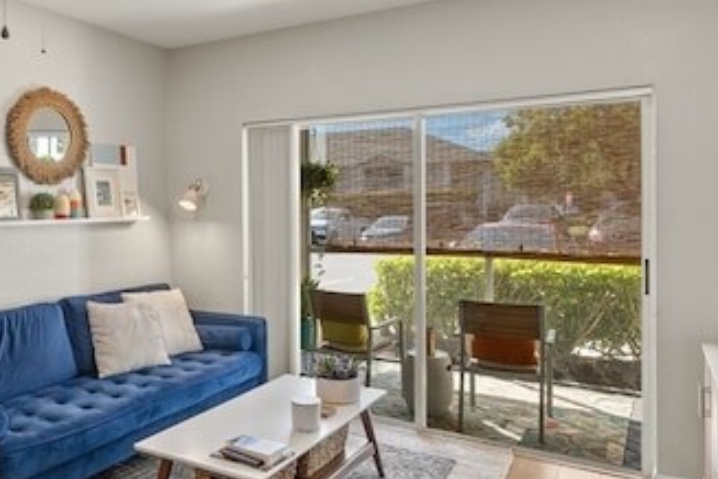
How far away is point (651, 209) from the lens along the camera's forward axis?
132 inches

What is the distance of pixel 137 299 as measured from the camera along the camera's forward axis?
3.74m

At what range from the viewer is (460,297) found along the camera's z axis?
3.96 m

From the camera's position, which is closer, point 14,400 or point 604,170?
point 14,400

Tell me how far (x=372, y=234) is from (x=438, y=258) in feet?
1.52

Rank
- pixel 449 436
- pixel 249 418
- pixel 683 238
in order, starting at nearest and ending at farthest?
pixel 249 418
pixel 683 238
pixel 449 436

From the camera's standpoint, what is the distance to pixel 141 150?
4.28 m

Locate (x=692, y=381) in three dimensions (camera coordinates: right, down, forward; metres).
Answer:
(1.55, 0.66, 3.32)

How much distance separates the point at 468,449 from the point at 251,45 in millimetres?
2924

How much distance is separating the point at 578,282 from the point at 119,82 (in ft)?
10.4

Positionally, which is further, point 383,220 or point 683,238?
point 383,220

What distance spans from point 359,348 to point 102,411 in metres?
1.75

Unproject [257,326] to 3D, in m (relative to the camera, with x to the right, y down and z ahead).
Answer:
(-0.69, 0.57, 4.09)

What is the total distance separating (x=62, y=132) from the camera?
358cm

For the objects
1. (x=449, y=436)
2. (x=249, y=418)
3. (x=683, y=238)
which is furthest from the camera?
(x=449, y=436)

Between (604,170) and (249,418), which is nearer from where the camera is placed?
(249,418)

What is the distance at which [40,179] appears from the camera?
3422mm

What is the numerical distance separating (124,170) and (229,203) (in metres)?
0.78

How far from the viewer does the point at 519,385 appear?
4.16 m

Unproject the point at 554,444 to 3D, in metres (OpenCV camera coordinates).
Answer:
(1.05, 1.14, 3.80)

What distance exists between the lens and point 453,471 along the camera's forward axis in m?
3.39

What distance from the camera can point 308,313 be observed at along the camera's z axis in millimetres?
4410

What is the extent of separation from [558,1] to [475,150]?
0.91m
